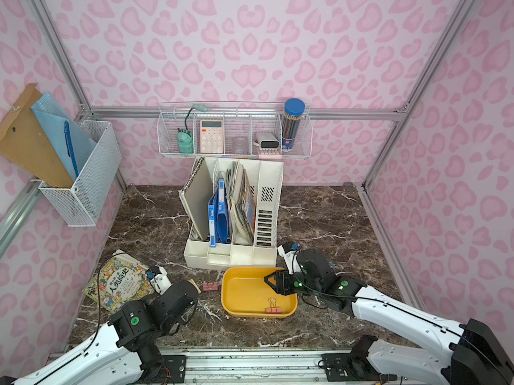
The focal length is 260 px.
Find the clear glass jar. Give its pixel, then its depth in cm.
(240, 145), 97.2 cm
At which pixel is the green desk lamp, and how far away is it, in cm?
(185, 140), 92.6 cm
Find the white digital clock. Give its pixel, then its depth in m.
(266, 141), 0.902 m
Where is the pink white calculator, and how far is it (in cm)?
(211, 135), 96.8 cm
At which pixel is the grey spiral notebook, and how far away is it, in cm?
(195, 191), 86.8 cm
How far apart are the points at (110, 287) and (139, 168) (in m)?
0.549
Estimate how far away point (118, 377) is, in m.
0.584
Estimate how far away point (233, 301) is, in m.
0.879
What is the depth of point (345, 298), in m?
0.567
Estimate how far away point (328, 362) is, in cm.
75.1
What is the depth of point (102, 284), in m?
0.918
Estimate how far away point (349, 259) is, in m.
0.981
